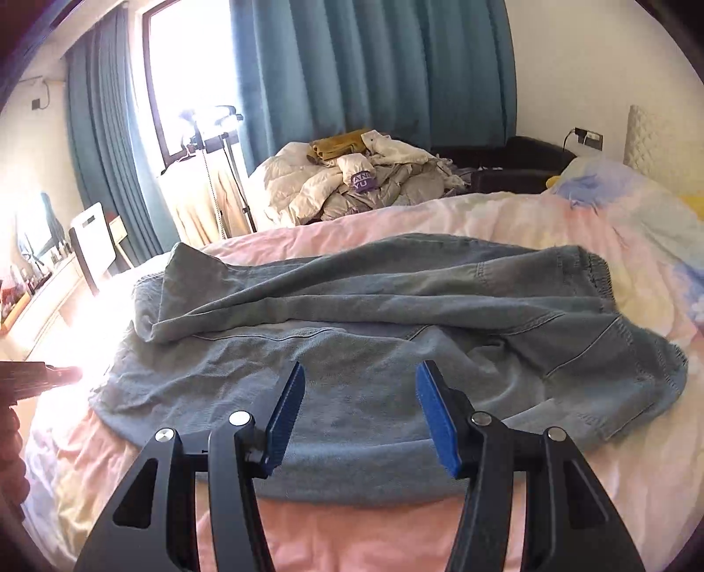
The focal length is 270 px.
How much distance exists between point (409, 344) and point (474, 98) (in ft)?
5.592

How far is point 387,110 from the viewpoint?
1.246 meters

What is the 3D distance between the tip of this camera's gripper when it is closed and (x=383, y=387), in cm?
16.6

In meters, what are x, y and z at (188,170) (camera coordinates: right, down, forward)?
(-0.861, -0.632, 1.063)

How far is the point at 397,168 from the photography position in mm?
1019

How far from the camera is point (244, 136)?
1193 millimetres

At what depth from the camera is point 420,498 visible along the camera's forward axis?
0.589 ft

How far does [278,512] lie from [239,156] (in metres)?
1.590

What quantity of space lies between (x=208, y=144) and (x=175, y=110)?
2.030ft

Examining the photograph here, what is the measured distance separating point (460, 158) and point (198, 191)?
4.977 ft

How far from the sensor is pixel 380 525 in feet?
0.565

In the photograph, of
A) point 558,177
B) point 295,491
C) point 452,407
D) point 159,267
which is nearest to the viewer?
point 452,407

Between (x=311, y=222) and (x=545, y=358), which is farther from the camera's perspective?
(x=311, y=222)

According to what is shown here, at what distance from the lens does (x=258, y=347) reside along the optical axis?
34.8 cm

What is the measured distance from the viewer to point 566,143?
0.948 metres

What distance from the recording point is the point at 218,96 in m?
1.117

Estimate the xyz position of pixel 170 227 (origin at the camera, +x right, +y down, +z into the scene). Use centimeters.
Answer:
(-121.9, -44.6, 141.3)

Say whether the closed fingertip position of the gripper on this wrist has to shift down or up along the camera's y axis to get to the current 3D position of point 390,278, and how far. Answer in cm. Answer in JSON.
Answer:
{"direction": "up", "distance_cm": 6.2}

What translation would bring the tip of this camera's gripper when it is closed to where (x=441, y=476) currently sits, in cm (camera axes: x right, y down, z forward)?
(7.0, 11.8, 5.6)

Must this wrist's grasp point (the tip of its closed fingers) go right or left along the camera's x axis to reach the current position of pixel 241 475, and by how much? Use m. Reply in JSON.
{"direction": "left", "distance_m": 0.031}

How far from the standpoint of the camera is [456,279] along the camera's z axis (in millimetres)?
368

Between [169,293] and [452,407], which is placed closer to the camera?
[452,407]

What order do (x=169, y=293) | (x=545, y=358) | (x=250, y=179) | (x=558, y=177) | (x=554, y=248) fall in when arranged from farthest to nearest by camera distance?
1. (x=250, y=179)
2. (x=558, y=177)
3. (x=169, y=293)
4. (x=554, y=248)
5. (x=545, y=358)

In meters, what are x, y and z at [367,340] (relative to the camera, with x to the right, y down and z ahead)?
(0.011, 0.051, 0.308)

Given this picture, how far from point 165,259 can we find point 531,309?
2.561 feet

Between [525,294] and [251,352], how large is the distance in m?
0.405
